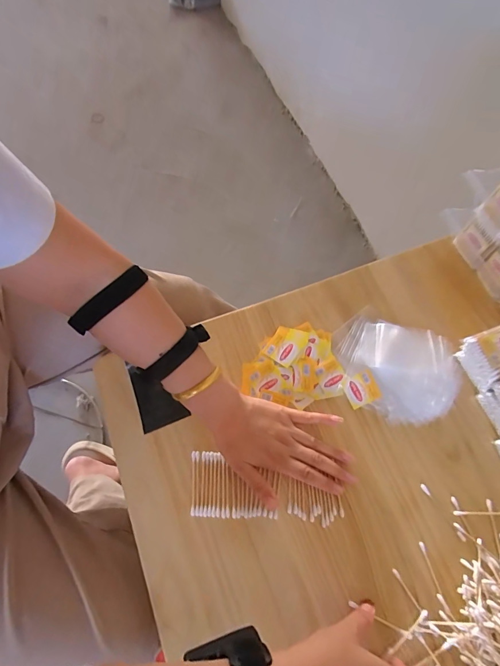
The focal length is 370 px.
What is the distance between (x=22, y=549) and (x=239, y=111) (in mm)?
1486

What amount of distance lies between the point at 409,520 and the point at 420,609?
8.6 centimetres

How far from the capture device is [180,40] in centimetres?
152.7

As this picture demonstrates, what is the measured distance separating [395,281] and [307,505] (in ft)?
1.156

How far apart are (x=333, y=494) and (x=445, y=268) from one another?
0.379 meters

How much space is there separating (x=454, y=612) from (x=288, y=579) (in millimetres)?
180

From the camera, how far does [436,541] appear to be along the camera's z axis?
42.5cm

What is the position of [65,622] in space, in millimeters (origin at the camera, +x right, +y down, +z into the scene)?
(-191, 299, 378)

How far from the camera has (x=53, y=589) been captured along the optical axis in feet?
1.292

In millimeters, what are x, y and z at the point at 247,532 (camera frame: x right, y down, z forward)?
(-2, 235, 432)

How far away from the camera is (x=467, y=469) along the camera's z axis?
45.4 centimetres

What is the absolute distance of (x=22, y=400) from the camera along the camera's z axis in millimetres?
475

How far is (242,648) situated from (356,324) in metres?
0.385

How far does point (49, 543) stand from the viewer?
423 mm

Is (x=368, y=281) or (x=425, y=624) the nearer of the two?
(x=425, y=624)

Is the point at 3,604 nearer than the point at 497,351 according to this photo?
Yes

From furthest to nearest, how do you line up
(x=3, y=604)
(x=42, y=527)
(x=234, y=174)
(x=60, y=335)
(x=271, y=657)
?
1. (x=234, y=174)
2. (x=60, y=335)
3. (x=42, y=527)
4. (x=3, y=604)
5. (x=271, y=657)

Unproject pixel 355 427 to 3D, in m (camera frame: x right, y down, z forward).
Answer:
(0.137, 0.123, 0.478)

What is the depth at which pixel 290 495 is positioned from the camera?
17.32 inches

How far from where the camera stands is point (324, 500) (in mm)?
436

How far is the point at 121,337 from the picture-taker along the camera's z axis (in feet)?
1.214

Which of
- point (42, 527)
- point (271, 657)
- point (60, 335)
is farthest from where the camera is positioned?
point (60, 335)

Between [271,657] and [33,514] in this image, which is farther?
[33,514]
